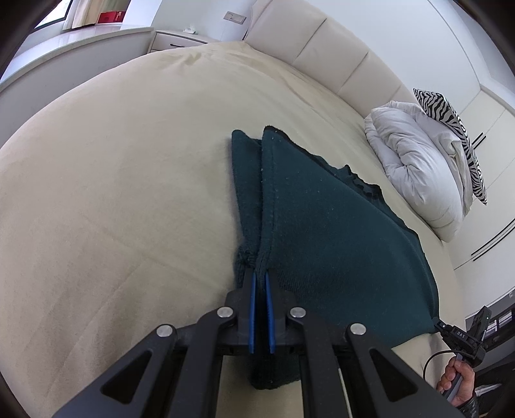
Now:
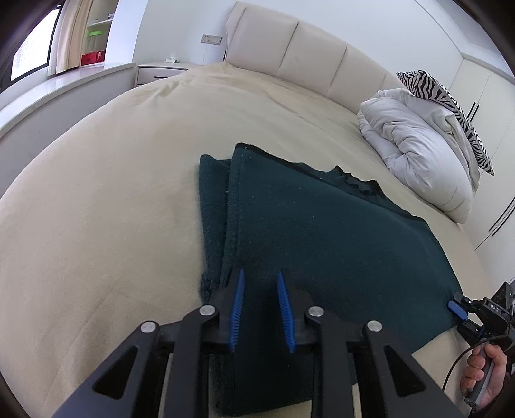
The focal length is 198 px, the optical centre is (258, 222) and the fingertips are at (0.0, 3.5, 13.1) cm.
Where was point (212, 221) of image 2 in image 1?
[248, 196]
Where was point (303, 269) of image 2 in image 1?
[323, 255]
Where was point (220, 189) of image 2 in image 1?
[253, 167]
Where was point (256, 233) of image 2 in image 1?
[289, 214]
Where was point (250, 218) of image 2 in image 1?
[284, 198]
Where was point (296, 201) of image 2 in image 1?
[320, 191]
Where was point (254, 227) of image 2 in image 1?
[288, 208]
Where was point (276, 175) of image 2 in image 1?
[301, 163]
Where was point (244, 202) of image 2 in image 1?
[278, 182]
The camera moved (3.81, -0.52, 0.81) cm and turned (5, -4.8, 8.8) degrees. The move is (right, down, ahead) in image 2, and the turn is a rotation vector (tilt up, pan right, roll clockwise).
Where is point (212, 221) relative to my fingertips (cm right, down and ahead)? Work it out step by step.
Match in image 1: (248, 196)
Lens distortion: small
Corrected for the turn = (248, 196) rotated by (-5, 4.8, -8.8) degrees = (262, 214)
Shift in x = 262 − 212 = 50 px
Pixels from centre = 262 − 258 = 4 px
Depth = (focal length × move right − pixels from centre × move ahead) / shift = (198 × 3.81 − 4 × 0.81) / 50 = (754.38 − 3.24) / 50 = 751.14 / 50 = 15.0 cm
Right of the camera = (x − centre x) × depth / focal length = (212 − 258) × 15.0 / 198 = -3.5 cm
Down from the camera = (y − centre y) × depth / focal length = (221 − 222) × 15.0 / 198 = -0.1 cm
Offset = (right, down, depth) − fingertips = (-3.5, -0.1, 15.0) − (0.0, 3.5, 13.1) = (-3.5, -3.6, 1.9) cm
Would the fingertips close on that exact spot? no
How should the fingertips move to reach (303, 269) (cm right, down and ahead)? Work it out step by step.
Match in image 1: (323, 255)
Lens distortion: small
Corrected for the turn = (323, 255) rotated by (-5, 4.8, -8.8) degrees = (349, 262)
Shift in x = 349 − 303 = 46 px
Pixels from centre = 349 − 258 = 91 px
Depth = (focal length × move right − pixels from centre × move ahead) / shift = (198 × 3.81 − 91 × 0.81) / 46 = (754.38 − 73.71) / 46 = 680.67 / 46 = 14.8 cm
Right of the camera ≈ 3.5 cm
Down from the camera ≈ 3.6 cm
Offset = (right, down, depth) − fingertips = (3.5, 3.6, 14.8) − (0.0, 3.5, 13.1) = (3.5, 0.1, 1.7) cm
Would the fingertips close on that exact spot? no
